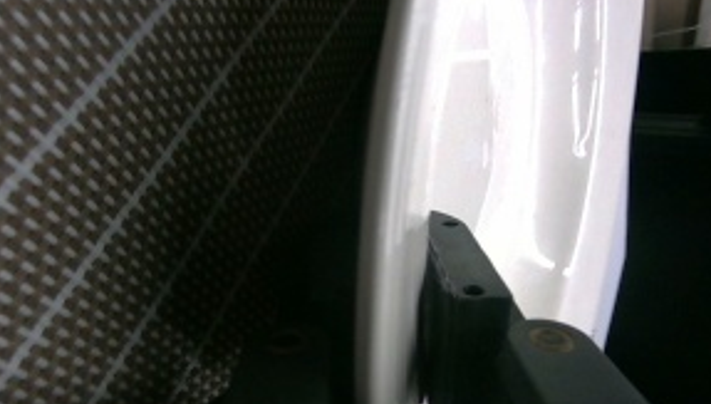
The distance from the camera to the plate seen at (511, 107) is 18.3 cm.
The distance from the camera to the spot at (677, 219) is 131.3 cm.
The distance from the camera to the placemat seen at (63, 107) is 5.6 cm.
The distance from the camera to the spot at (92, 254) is 6.2 cm.
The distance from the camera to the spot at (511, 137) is 18.6 cm.
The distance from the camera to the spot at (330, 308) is 8.0 cm.
